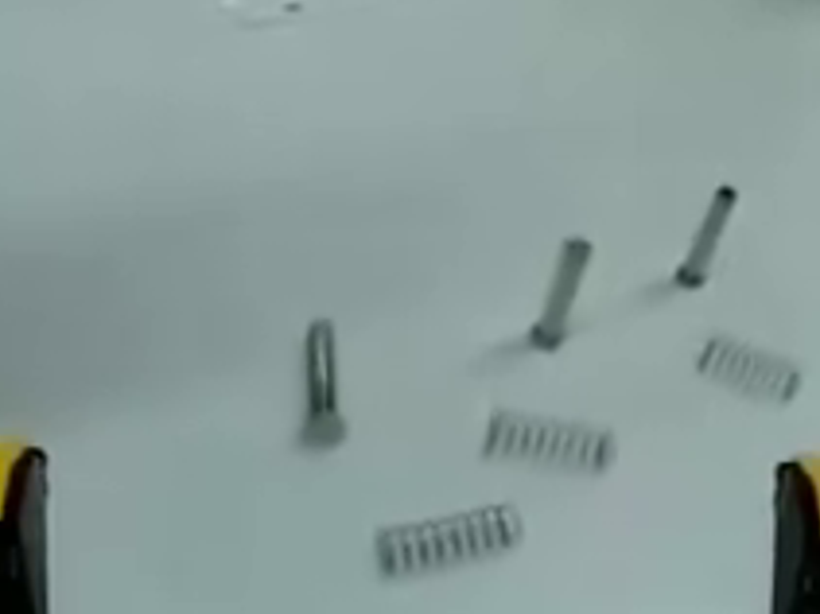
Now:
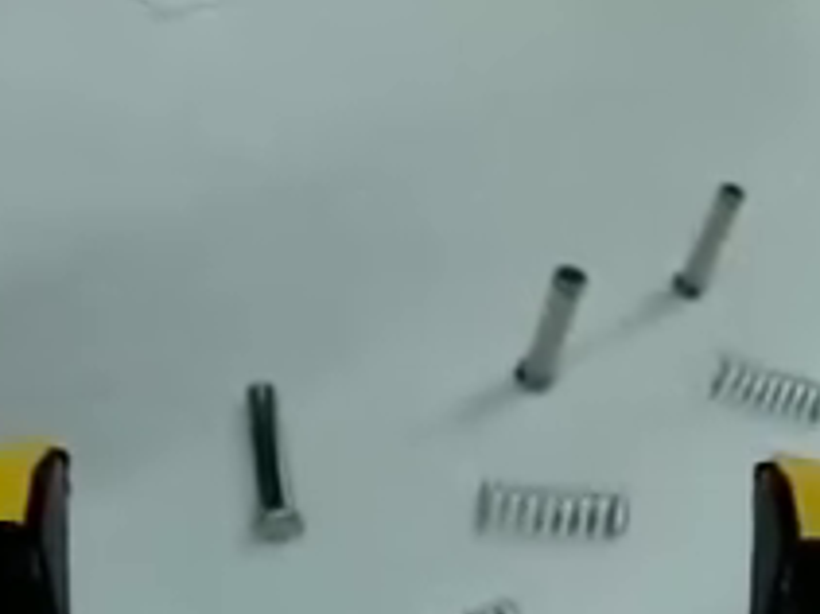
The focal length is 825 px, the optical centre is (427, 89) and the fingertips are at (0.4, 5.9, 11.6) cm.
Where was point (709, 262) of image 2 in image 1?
[707, 255]
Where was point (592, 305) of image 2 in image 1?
[597, 275]
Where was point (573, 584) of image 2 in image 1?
[565, 501]
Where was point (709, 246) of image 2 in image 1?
[707, 241]
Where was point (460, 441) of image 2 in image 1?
[479, 379]
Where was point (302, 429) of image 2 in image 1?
[350, 358]
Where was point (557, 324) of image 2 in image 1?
[566, 288]
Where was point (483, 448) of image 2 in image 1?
[498, 387]
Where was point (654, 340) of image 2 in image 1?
[655, 318]
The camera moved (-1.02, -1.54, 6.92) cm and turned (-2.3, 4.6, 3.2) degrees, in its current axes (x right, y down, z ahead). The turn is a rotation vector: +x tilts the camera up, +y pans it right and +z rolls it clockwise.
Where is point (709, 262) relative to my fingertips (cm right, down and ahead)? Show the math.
In image 1: (707, 255)
Lens distortion: large, but it has little effect on this depth
With the camera's turn undone = (707, 255) rotated by (2.3, -4.6, -3.2) degrees = (641, 204)
Parallax in x = 641 − 709 = -68 px
Pixels from centre = 641 − 427 = 214 px
Depth = (focal length × move right − pixels from centre × move ahead) / parallax = (825 × (-1.02) − 214 × 6.92) / (-68) = (-841.5 − 1480.88) / (-68) = -2322.38 / (-68) = 34.2 cm
Right of the camera ≈ 12.4 cm
Down from the camera ≈ 7.6 cm
Offset = (right, down, depth) − fingertips = (12.4, 7.6, 34.2) − (0.4, 5.9, 11.6) = (12.0, 1.7, 22.6) cm
Would the fingertips close on that exact spot? no
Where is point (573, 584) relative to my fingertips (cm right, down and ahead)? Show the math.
In image 1: (565, 501)
Lens distortion: too large to triangulate
Depth ≈ 23.4 cm
Right of the camera ≈ 4.8 cm
Down from the camera ≈ 16.3 cm
Offset = (right, down, depth) − fingertips = (4.8, 16.3, 23.4) − (0.4, 5.9, 11.6) = (4.4, 10.4, 11.8) cm
Would the fingertips close on that exact spot? no
